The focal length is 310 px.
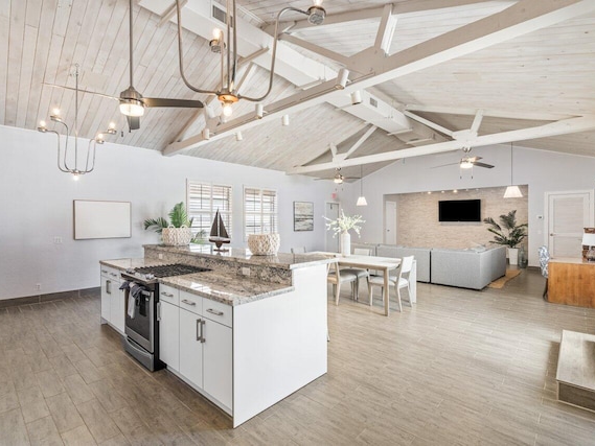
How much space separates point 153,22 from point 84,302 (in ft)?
15.1

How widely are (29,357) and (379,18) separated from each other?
16.5ft

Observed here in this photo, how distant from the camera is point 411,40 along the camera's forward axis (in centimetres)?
368

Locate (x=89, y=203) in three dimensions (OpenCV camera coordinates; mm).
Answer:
(-3946, -377, 5750)

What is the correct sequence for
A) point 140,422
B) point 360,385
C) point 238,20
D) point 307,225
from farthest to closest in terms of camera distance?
point 307,225, point 238,20, point 360,385, point 140,422

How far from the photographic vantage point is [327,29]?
148 inches

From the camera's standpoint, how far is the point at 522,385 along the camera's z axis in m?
2.68

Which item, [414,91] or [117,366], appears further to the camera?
[414,91]

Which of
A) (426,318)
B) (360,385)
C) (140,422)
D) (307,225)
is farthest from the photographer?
(307,225)

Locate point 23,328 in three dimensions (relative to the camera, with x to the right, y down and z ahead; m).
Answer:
(-3.57, 1.37, 3.93)

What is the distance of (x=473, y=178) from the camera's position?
952 cm

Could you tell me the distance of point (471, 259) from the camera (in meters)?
6.16

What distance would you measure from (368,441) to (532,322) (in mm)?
3622

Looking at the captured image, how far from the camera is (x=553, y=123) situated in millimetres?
5090

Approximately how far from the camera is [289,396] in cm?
247

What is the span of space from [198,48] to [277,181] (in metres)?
5.47

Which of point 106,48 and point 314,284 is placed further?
point 106,48

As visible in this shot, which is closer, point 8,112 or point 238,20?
point 238,20

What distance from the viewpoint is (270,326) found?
2310 mm

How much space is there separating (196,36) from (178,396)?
13.9ft

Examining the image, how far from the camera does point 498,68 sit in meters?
3.82

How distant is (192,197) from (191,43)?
12.7 feet

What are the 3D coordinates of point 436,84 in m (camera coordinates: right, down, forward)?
(2.14, -2.15, 4.82)
